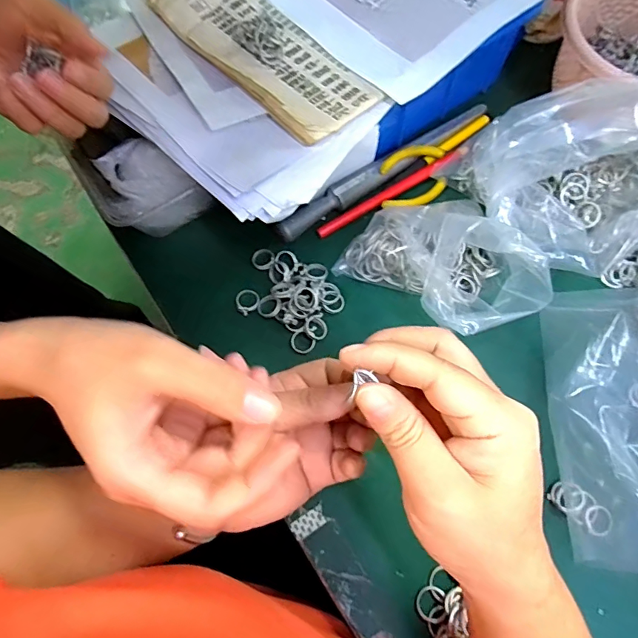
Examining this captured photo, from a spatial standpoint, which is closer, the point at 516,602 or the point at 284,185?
the point at 516,602

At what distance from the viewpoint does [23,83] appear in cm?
25.1

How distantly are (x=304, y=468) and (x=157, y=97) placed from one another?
0.288m

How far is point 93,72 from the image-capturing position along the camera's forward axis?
0.267 meters

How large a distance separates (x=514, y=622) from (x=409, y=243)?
26.5cm

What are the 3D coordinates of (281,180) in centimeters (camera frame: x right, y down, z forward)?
(-2.6, -9.5, 30.7)

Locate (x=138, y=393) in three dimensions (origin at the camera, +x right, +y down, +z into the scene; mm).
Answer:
(-71, 29, 177)

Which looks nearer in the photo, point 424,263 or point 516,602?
point 516,602

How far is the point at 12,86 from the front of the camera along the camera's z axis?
0.836 feet

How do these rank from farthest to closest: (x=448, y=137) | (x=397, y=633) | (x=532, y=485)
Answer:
1. (x=448, y=137)
2. (x=397, y=633)
3. (x=532, y=485)

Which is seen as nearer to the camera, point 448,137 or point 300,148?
point 300,148

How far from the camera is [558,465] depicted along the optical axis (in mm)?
329

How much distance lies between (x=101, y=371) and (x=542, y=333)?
323 millimetres

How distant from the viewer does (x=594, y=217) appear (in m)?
0.376

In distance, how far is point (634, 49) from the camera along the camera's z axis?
1.378ft

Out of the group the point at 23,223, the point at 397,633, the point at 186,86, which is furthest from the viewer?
the point at 23,223

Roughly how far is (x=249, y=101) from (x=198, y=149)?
0.055 metres

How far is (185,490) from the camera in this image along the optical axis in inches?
6.73

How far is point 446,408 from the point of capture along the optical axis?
0.184 metres

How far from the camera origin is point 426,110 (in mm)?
414

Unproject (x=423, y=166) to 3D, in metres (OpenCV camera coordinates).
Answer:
(0.096, -0.139, 0.409)

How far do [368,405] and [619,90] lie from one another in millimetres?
301

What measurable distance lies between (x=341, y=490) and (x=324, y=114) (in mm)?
272
